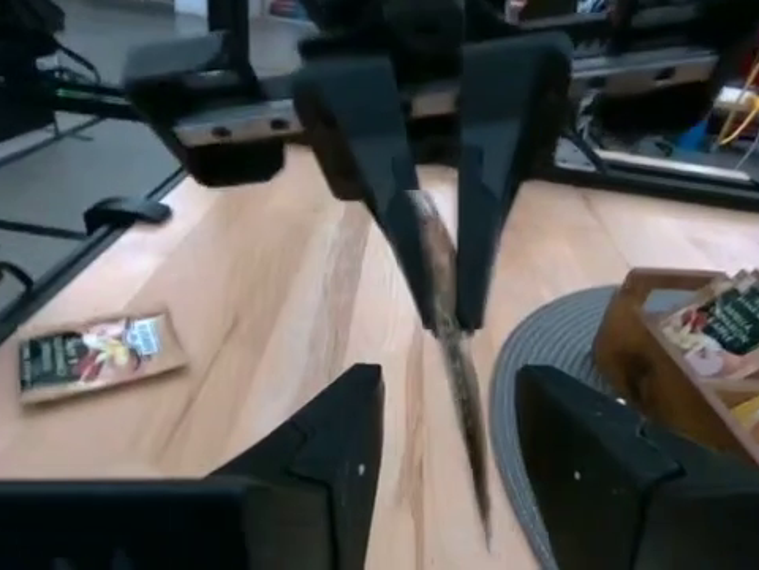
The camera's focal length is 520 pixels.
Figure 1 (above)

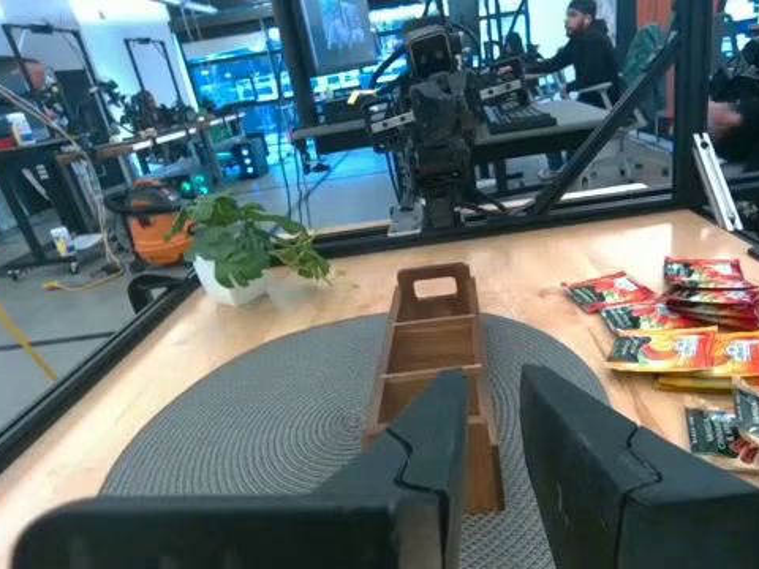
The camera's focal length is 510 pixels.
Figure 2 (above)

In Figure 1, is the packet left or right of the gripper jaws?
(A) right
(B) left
(B)
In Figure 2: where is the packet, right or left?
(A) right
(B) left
(A)
